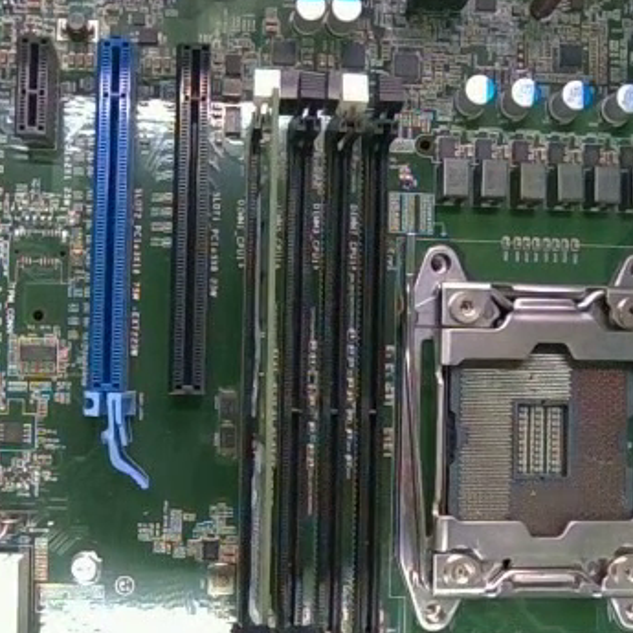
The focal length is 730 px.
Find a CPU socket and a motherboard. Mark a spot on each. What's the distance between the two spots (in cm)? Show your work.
CPU socket: pixel (544, 459), depth ≈ 19.4 cm
Motherboard: pixel (340, 299), depth ≈ 19.2 cm
Gap across the image ≈ 7.0 cm
Depth gap = 19.4 − 19.2 = 0.2 cm
Distance = √(gap across the image² + depth gap²) = √(7.0² + 0.2²) = 7.0 cm
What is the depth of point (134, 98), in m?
0.191
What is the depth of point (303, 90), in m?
0.176
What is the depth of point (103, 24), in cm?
19.3
